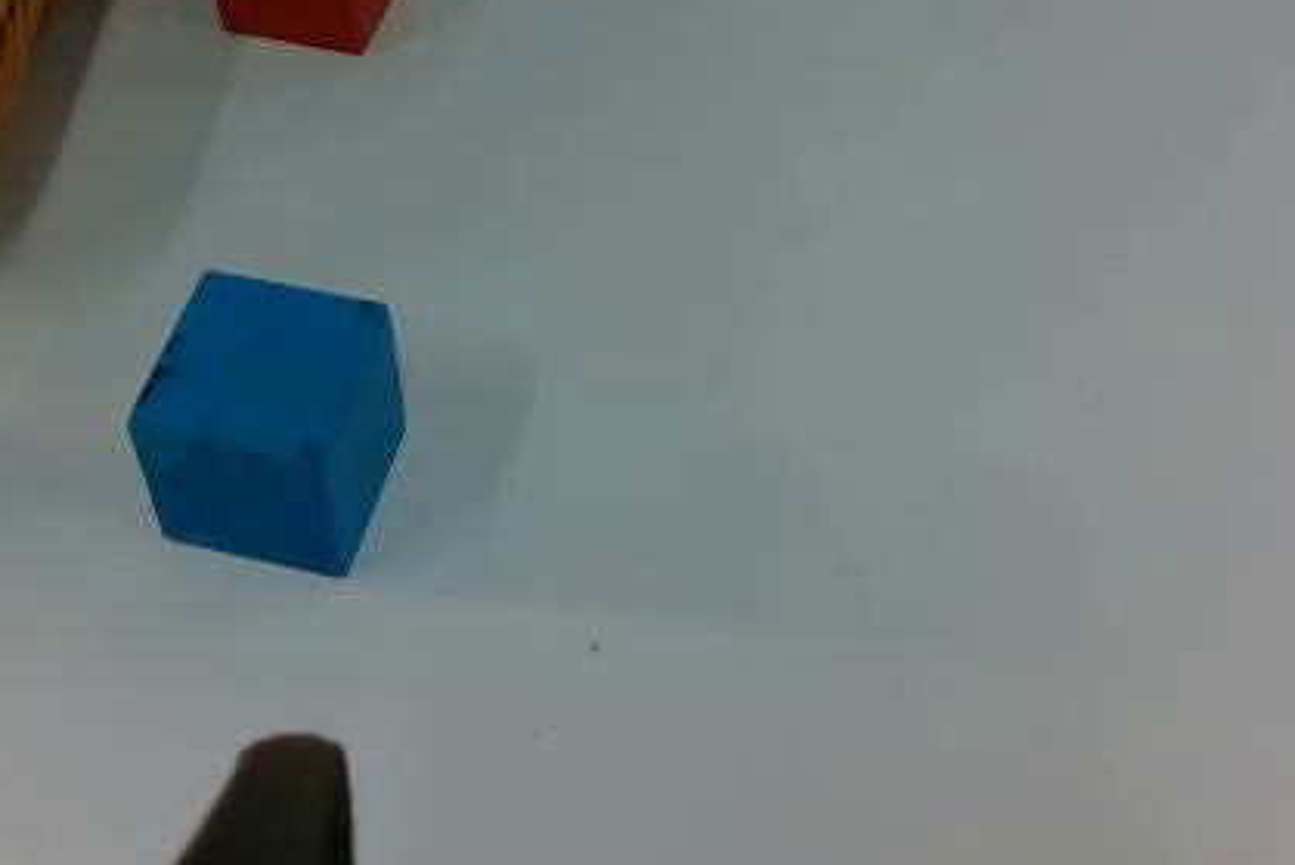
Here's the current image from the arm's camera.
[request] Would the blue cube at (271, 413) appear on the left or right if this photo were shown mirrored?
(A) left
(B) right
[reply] B
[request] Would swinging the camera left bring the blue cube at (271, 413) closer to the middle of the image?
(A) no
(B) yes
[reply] B
